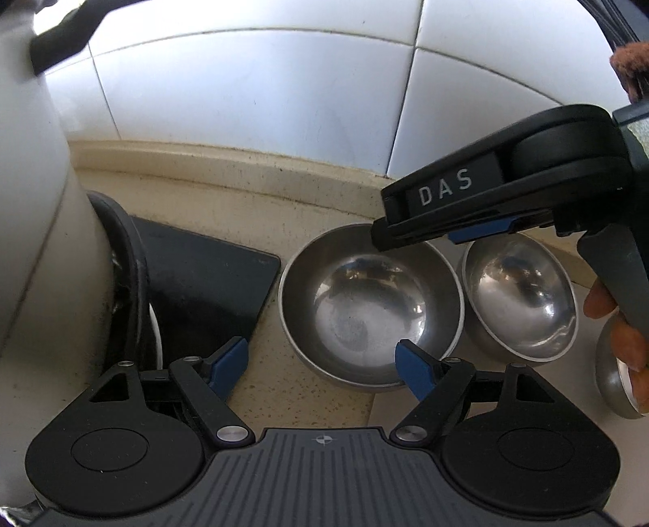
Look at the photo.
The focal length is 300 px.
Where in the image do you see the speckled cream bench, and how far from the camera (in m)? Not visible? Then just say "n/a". (243,195), 0.311 m
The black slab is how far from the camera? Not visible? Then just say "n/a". 0.243 m.
